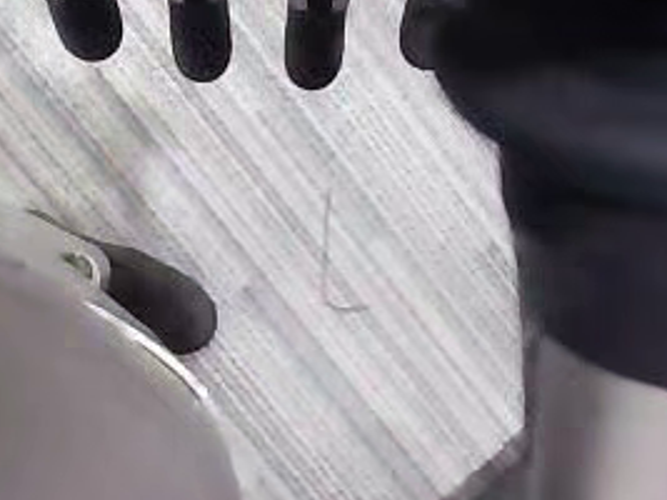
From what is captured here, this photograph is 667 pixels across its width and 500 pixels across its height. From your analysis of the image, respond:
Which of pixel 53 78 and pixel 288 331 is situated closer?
pixel 53 78

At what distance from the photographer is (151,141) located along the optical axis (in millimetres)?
603

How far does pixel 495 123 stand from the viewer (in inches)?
2.93

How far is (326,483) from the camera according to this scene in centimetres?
64.4

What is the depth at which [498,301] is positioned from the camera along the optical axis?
2.221 ft

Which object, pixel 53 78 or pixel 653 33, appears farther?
pixel 53 78

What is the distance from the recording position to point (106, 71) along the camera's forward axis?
0.593 m

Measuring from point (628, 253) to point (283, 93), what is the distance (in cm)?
57.4

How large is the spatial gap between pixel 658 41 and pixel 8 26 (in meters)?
0.602

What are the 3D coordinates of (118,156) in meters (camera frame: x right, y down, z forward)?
(-0.172, -0.075, 0.597)

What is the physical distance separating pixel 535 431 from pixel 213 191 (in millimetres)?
542

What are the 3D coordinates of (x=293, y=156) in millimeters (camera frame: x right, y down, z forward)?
(-33, -78, 632)

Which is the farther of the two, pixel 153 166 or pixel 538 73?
pixel 153 166

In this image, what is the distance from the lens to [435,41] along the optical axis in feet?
0.253

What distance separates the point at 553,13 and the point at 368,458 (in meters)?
0.622

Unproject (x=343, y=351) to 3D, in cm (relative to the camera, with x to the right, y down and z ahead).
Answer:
(0.8, 8.6, 64.7)

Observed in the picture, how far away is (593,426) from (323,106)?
1.869 ft

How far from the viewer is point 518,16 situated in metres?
0.066

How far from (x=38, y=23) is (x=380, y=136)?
0.951ft

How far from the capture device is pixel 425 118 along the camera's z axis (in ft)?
2.155

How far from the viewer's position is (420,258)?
66.0 cm

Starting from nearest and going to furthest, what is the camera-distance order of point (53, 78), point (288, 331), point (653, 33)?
1. point (653, 33)
2. point (53, 78)
3. point (288, 331)

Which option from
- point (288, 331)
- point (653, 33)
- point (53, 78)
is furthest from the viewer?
point (288, 331)
